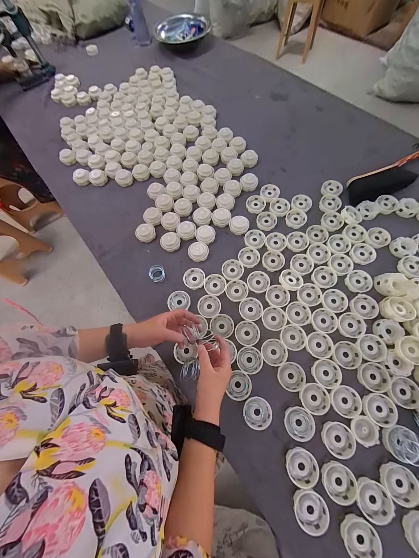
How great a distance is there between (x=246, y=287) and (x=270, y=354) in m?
0.177

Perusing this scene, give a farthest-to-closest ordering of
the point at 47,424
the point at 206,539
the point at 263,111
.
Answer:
the point at 263,111, the point at 206,539, the point at 47,424

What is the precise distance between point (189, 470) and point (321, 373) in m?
0.345

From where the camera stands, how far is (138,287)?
0.581 metres

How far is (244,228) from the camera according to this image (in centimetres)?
59.1

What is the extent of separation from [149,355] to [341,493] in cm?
63.1

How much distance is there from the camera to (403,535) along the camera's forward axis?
0.350 metres

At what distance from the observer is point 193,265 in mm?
583

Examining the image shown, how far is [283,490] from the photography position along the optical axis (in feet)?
1.287

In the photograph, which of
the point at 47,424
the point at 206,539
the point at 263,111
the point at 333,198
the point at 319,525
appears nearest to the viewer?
the point at 47,424

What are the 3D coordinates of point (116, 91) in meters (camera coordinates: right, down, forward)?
(-0.401, -0.814, 0.855)

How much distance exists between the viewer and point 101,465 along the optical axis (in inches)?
7.04

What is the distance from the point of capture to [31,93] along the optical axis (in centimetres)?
91.5

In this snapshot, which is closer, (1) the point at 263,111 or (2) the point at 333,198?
(2) the point at 333,198

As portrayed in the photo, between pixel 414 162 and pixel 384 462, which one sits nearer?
pixel 384 462

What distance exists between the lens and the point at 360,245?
0.564 meters

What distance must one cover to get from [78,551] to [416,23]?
2.782 meters

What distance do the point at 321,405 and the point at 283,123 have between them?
3.768 feet

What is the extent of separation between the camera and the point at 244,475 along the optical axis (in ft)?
1.334

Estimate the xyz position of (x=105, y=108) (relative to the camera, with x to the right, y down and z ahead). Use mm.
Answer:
(-433, -709, 823)

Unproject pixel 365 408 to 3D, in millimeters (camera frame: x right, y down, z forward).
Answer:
(338, 279, 428)

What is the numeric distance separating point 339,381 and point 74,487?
1.643ft

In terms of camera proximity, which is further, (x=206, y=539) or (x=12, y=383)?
(x=206, y=539)
